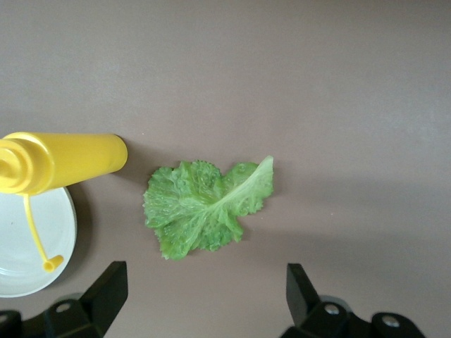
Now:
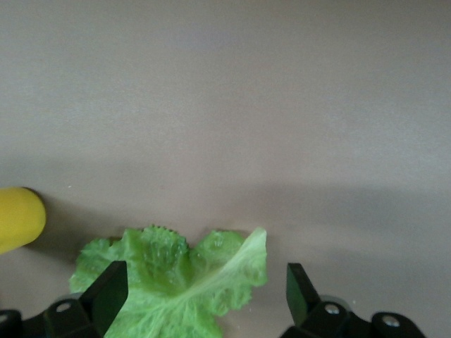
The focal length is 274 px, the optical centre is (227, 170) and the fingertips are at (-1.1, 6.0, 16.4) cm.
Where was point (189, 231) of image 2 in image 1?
[222, 164]
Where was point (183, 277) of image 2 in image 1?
[218, 192]
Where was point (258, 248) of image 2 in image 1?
[267, 168]
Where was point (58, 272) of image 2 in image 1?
[135, 190]
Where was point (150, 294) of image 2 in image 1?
[197, 202]
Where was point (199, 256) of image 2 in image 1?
[229, 180]
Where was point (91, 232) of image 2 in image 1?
[157, 164]
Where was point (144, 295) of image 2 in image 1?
[193, 202]
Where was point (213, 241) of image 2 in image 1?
[238, 169]
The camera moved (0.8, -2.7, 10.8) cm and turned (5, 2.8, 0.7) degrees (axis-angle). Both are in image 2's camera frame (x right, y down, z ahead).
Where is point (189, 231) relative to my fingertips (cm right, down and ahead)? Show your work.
Match in image 1: (222, 164)
Lens distortion: small
With the camera's turn undone = (222, 164) rotated by (-5, -2.8, -0.7) degrees = (209, 188)
Parallax in y = 188 - 231 = -43 px
Pixels from centre = 188 - 170 = 18 px
Depth = (focal length × move down - pixels from centre × move ahead) / parallax = (274 × (-2.7) - 18 × 10.8) / (-43) = (-739.8 - 194.4) / (-43) = -934.2 / (-43) = 21.7 cm
Right of the camera = (x - centre x) × depth / focal length = (189 - 227) × 21.7 / 274 = -3.0 cm
Down from the camera = (y - centre y) × depth / focal length = (231 - 170) × 21.7 / 274 = 4.8 cm
Offset = (right, down, depth) - fingertips = (-3.0, 4.8, 21.7) - (-1.1, 6.0, 16.4) = (-1.9, -1.2, 5.3) cm
If I closed now, would that point be between the fingertips? no
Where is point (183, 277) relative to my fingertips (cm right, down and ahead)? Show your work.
Match in image 1: (218, 192)
Lens distortion: small
With the camera's turn undone = (218, 192) rotated by (-5, -2.8, -0.7) degrees = (205, 217)
Parallax in y = 217 - 277 = -60 px
Pixels from centre = 217 - 170 = 47 px
Depth = (focal length × move down - pixels from centre × move ahead) / parallax = (274 × (-2.7) - 47 × 10.8) / (-60) = (-739.8 - 507.6) / (-60) = -1247.4 / (-60) = 20.8 cm
Right of the camera = (x - centre x) × depth / focal length = (183 - 227) × 20.8 / 274 = -3.3 cm
Down from the camera = (y - centre y) × depth / focal length = (277 - 170) × 20.8 / 274 = 8.1 cm
Offset = (right, down, depth) - fingertips = (-3.3, 8.1, 20.8) - (-1.1, 6.0, 16.4) = (-2.2, 2.1, 4.4) cm
If I closed now, would that point be between the fingertips? no
